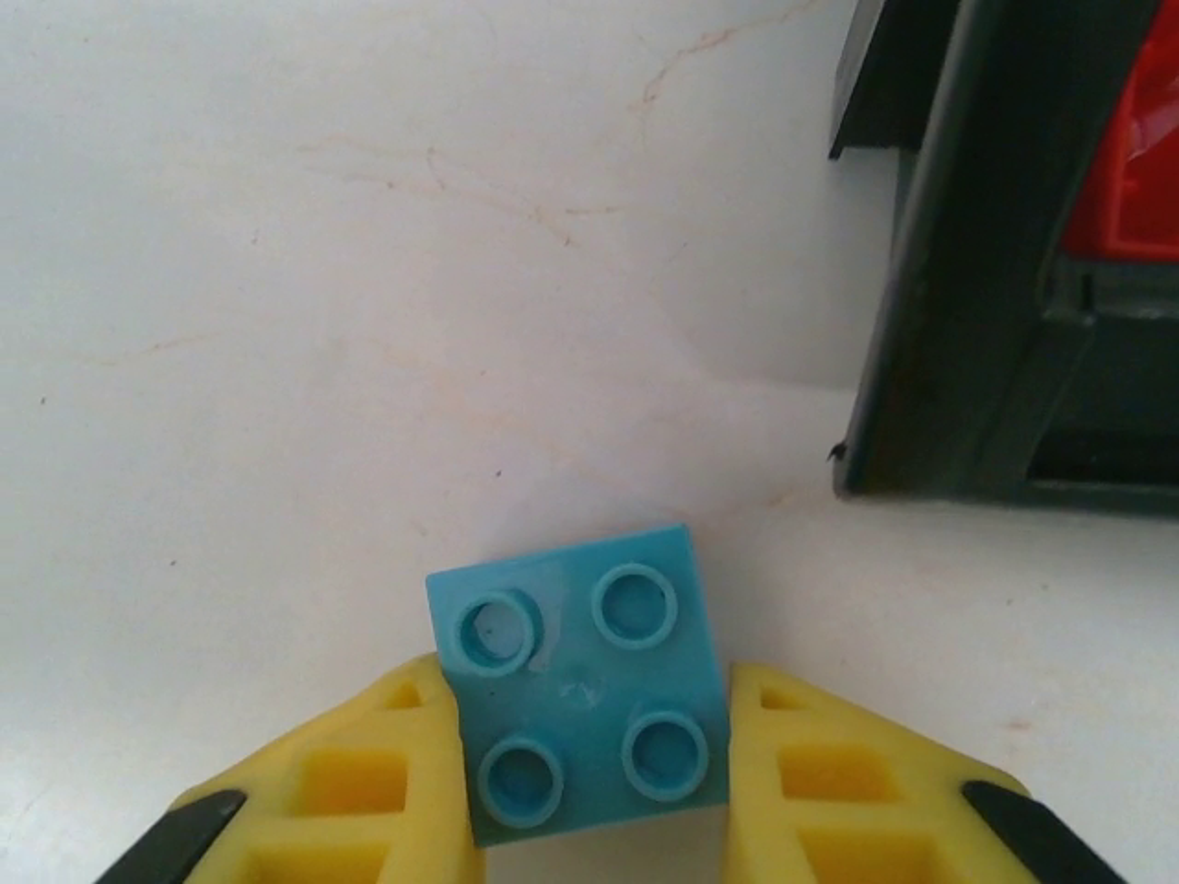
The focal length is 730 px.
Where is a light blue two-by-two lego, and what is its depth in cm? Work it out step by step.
Location: (575, 708)
Edge pixels: (558, 550), (611, 821)
Apparent span = √((611 - 558)² + (821 - 550)²) = 276 px
Physical span ≈ 3.0 cm
Depth = focal length · physical span / apparent span = 730 · 3.0 / 276 = 7.9 cm
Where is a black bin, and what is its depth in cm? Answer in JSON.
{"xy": [949, 297], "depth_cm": 5.5}
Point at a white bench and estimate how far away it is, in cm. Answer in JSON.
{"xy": [279, 332], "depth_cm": 11.7}
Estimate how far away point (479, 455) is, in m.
0.11
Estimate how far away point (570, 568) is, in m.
0.08
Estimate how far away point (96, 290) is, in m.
0.12
